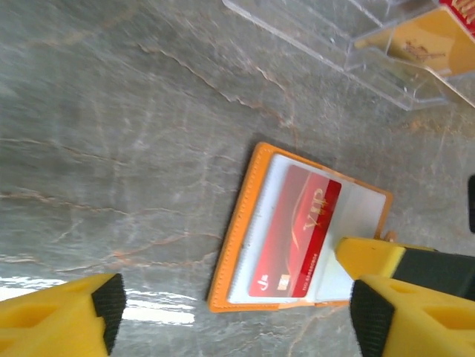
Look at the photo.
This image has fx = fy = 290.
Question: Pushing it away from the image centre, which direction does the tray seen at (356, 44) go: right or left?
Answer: right

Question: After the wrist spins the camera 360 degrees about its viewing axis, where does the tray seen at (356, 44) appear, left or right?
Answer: right

